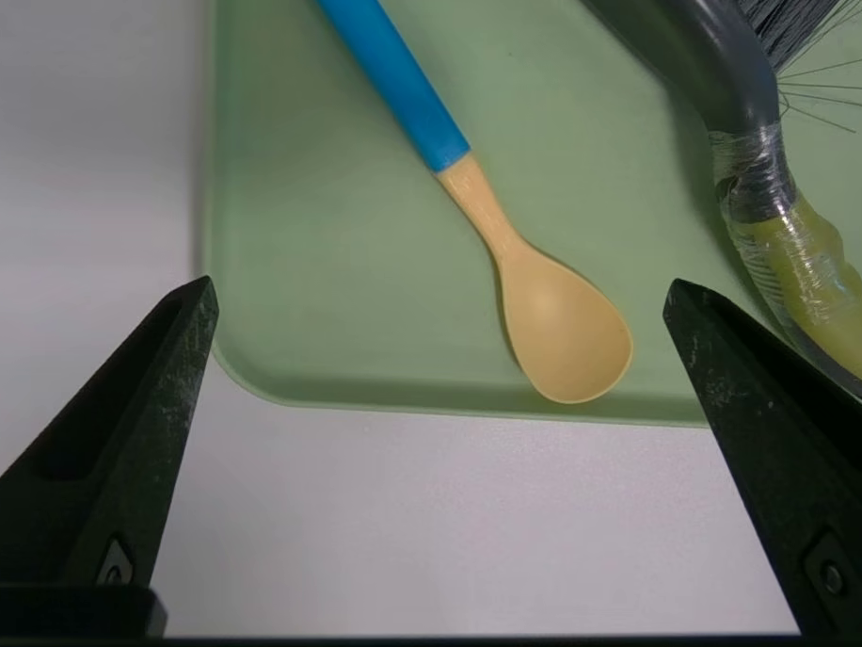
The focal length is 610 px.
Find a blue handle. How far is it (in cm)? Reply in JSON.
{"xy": [423, 107], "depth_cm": 18.5}
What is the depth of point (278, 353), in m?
0.22
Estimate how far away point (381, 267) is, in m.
0.22
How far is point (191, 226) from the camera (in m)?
0.21
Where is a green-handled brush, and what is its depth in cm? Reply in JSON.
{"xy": [675, 10], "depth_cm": 16.3}
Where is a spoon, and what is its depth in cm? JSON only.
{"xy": [566, 326], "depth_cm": 22.7}
